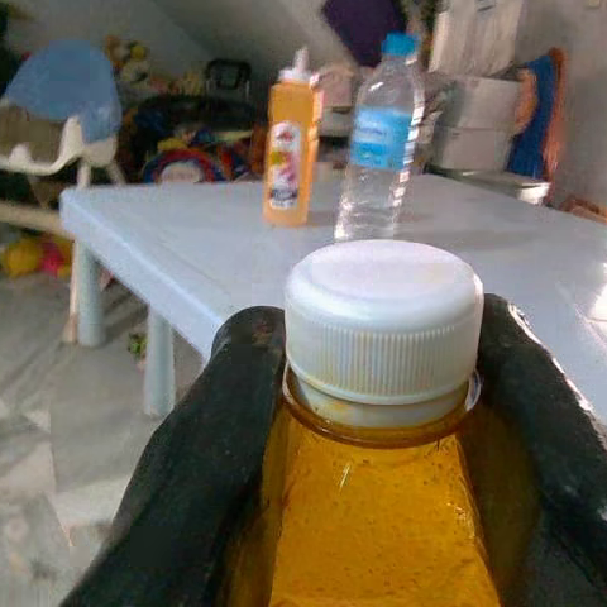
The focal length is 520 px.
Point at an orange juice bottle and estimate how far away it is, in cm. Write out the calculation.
Location: (295, 106)
Edges: (268, 135), (317, 138)
Size in pixels = sqrt((317 - 268)**2 + (138 - 135)**2) = 49 px
Physical size ~ 5.5 cm
Depth = focal length * physical size / size in pixels = 520 * 5.5 / 49 = 58.4 cm
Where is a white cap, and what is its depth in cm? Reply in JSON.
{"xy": [385, 312], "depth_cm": 6.1}
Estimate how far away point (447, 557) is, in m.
0.075
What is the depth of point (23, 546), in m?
0.933
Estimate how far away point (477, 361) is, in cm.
7.8
